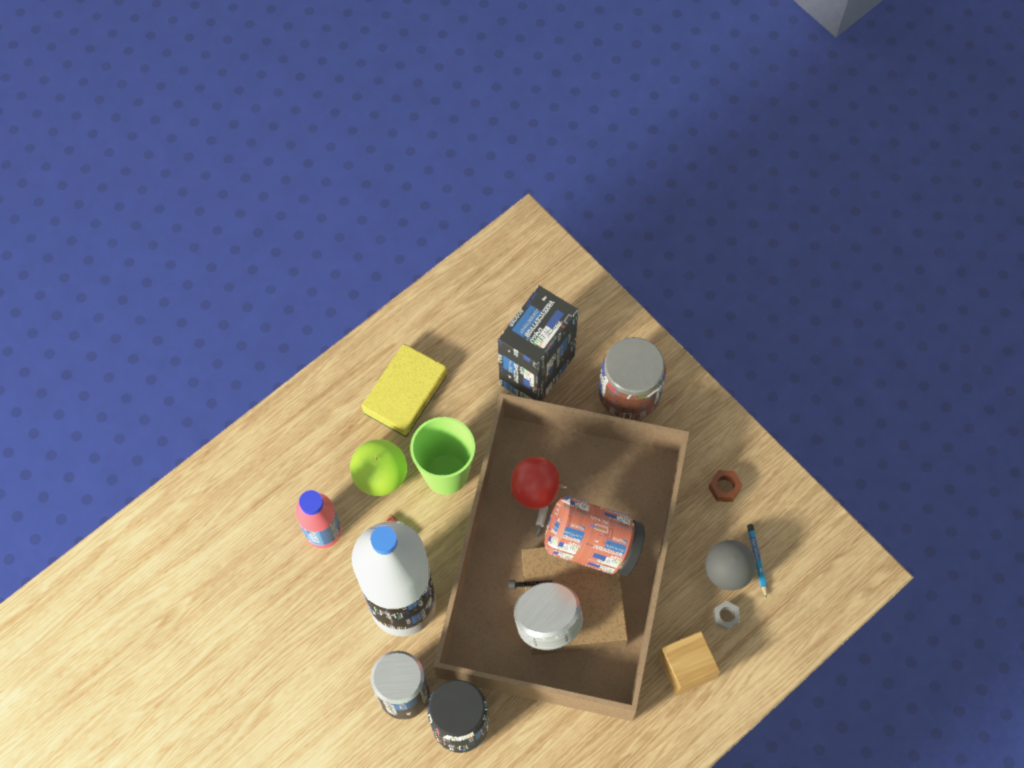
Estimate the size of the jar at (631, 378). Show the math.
Physical size ≈ 11.8 cm
Endpoints: (624, 418), (640, 338)
Size in the image = √((640 − 624)² + (418 − 338)²) = 82 px
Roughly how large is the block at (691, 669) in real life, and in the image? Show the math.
Physical size ≈ 6.2 cm
Endpoints: (678, 640), (699, 685)
Size in the image = √((699 − 678)² + (685 − 640)²) = 50 px
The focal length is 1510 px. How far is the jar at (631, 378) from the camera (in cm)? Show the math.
Distance from the camera = focal length × physical size / size in the image = 1510 × 11.8 / 82 = 217.3 cm
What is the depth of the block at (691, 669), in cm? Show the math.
Distance from the camera = focal length × physical size / size in the image = 1510 × 6.2 / 50 = 187.2 cm
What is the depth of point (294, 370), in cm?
295.8
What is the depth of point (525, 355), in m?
1.977
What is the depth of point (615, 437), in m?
2.091
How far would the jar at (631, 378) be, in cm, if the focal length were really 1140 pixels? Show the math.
Distance from the camera = focal length × physical size / size in the image = 1140 × 11.8 / 82 = 164.0 cm
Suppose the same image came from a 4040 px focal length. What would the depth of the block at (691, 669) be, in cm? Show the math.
Distance from the camera = focal length × physical size / size in the image = 4040 × 6.2 / 50 = 501.0 cm
